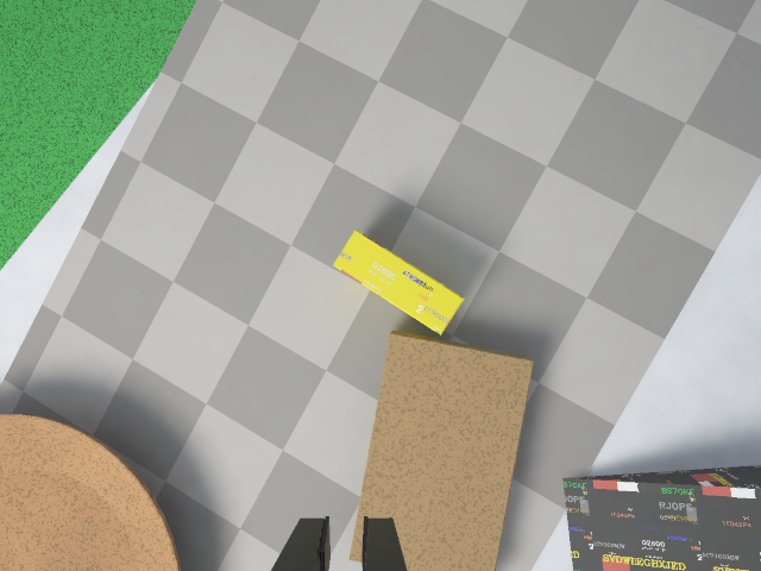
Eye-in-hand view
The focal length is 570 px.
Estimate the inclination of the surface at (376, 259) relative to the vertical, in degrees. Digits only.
90

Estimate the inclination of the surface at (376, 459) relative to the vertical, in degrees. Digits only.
90

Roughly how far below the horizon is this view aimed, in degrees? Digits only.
83

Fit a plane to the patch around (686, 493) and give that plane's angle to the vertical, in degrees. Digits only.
69

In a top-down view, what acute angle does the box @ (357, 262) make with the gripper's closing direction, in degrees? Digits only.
33

